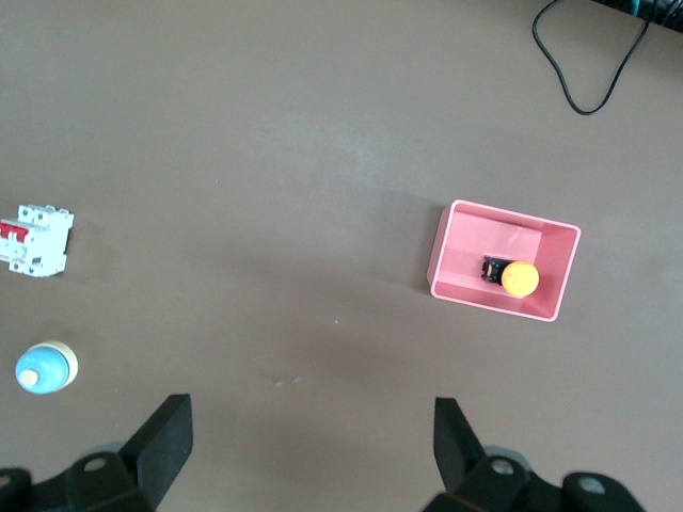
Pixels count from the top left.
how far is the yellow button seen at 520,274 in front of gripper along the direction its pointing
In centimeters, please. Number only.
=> 27.6
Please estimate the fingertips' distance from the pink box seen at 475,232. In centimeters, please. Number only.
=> 40.3
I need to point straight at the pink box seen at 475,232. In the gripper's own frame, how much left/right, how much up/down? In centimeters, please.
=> right by 17.8, up by 5.1
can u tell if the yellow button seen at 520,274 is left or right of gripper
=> right
